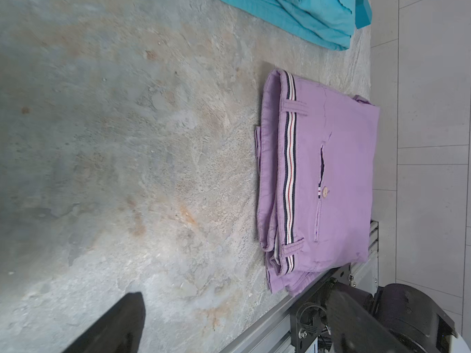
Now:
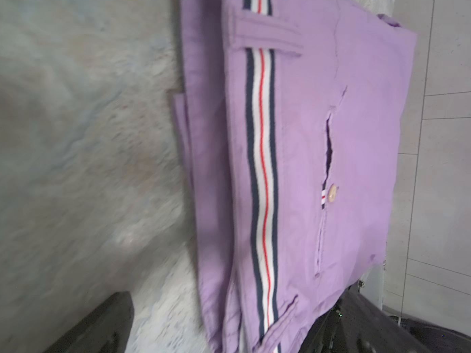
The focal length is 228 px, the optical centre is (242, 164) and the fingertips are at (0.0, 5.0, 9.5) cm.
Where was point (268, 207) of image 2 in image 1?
[291, 178]
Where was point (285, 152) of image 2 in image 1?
[299, 155]
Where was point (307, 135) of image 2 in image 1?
[309, 150]
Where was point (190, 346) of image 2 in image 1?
[250, 245]
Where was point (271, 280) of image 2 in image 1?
[291, 218]
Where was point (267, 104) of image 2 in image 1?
[292, 133]
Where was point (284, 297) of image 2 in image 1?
[297, 233]
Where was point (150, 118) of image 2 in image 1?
[247, 134]
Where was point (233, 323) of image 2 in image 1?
[272, 232]
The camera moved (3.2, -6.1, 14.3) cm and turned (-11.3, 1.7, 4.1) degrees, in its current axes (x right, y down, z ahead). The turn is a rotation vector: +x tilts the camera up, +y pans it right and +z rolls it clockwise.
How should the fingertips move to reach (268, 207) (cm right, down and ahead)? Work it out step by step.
In image 1: (291, 178)
Lens distortion: small
Without the rotation = (291, 178) rotated by (11.3, -1.7, -4.1) degrees = (284, 130)
Parallax in y = 130 - 207 = -77 px
Pixels from centre = 130 - 164 = -34 px
Depth = (focal length * move down - pixels from centre * move ahead) / parallax = (228 * (-6.1) - (-34) * 14.3) / (-77) = (-1390.8 - (-486.2)) / (-77) = -904.6 / (-77) = 11.7 cm
Right of the camera = (x - centre x) * depth / focal length = (268 - 242) * 11.7 / 228 = 1.3 cm
Down from the camera = (y - centre y) * depth / focal length = (207 - 164) * 11.7 / 228 = 2.2 cm
From the fingertips = (right, down, depth) - fingertips = (1.3, 2.2, 11.7) - (0.0, 5.0, 9.5) = (1.3, -2.8, 2.2) cm
Between the fingers? no
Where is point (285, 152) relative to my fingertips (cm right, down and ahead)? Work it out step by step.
In image 1: (299, 155)
Lens distortion: small
Without the rotation = (299, 155) rotated by (11.3, -1.7, -4.1) degrees = (291, 105)
Parallax in y = 105 - 152 = -47 px
Pixels from centre = 105 - 164 = -59 px
Depth = (focal length * move down - pixels from centre * move ahead) / parallax = (228 * (-6.1) - (-59) * 14.3) / (-47) = (-1390.8 - (-843.7)) / (-47) = -547.1 / (-47) = 11.6 cm
Right of the camera = (x - centre x) * depth / focal length = (285 - 242) * 11.6 / 228 = 2.2 cm
Down from the camera = (y - centre y) * depth / focal length = (152 - 164) * 11.6 / 228 = -0.6 cm
From the fingertips = (right, down, depth) - fingertips = (2.2, -0.6, 11.6) - (0.0, 5.0, 9.5) = (2.2, -5.6, 2.1) cm
Between the fingers? no
